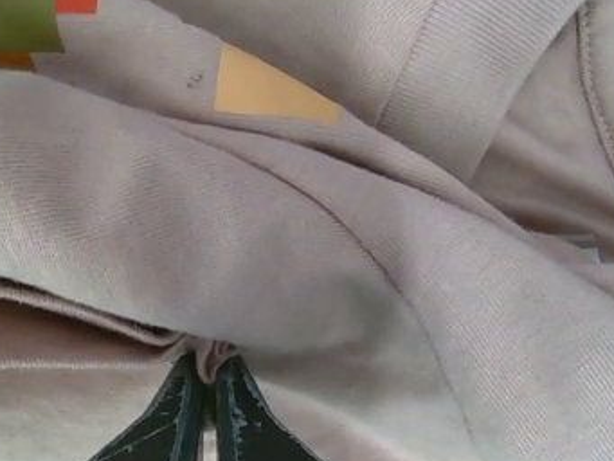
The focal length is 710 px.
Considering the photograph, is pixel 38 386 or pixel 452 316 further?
pixel 38 386

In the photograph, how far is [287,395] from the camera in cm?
14.7

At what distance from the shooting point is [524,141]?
146 mm

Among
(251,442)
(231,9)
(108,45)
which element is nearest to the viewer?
(251,442)

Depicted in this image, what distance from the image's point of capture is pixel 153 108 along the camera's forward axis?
0.407ft

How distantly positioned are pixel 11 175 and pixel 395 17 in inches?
3.07

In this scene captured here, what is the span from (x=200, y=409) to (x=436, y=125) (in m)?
0.073

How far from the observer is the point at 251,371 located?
13.7cm

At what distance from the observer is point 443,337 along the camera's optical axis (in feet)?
0.401

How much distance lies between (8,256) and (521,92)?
0.102 metres

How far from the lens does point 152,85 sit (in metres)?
0.122

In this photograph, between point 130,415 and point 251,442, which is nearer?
point 251,442

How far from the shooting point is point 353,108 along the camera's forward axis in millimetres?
144

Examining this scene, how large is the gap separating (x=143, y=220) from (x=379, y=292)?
42mm

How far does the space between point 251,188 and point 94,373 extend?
0.062 m

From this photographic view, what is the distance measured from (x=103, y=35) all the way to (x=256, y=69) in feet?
0.088

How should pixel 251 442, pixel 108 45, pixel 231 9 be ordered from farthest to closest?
pixel 231 9, pixel 108 45, pixel 251 442

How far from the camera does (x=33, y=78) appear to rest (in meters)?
0.109

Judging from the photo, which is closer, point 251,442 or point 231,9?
point 251,442

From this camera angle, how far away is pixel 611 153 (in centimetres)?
14.6

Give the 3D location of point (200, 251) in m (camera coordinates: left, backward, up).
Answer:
(0.017, -0.111, -0.003)

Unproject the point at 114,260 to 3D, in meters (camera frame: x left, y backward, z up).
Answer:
(0.029, -0.105, -0.004)

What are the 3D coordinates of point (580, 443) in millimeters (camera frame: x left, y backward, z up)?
(-47, -124, -37)
